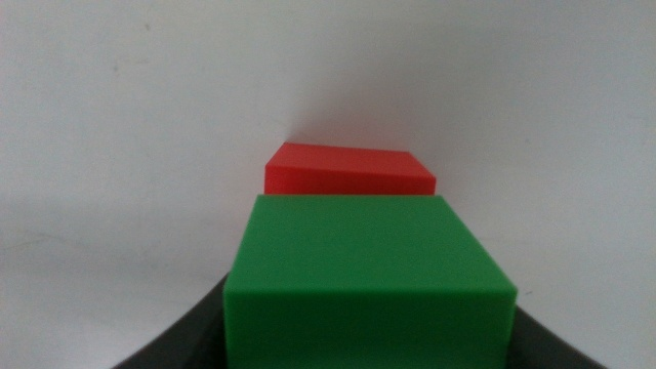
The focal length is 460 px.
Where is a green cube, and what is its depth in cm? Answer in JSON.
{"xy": [367, 286], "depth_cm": 7.8}
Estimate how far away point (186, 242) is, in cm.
18.7
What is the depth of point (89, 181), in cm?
18.4
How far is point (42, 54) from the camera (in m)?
0.175
